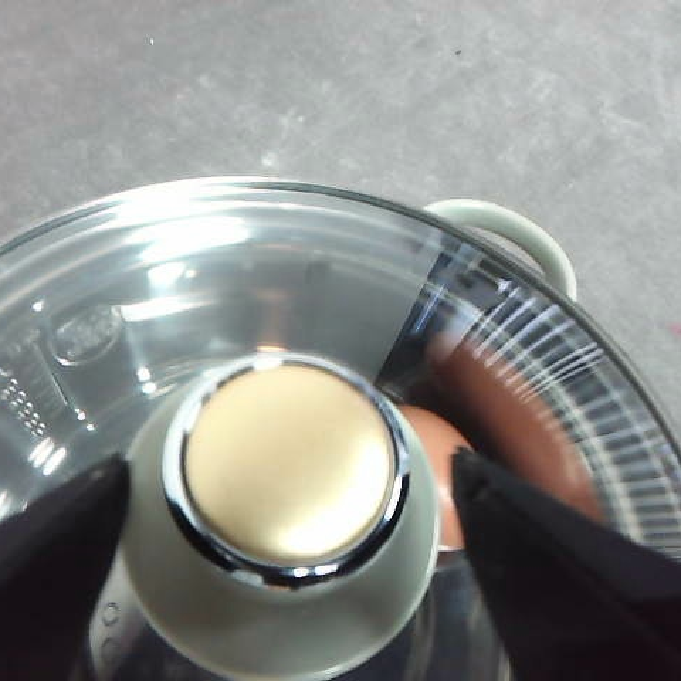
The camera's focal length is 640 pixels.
what is distance of the knob @ x=290, y=461 to the camera
Use inches. A rough figure will do. Leave out the unit.
Answer: 5
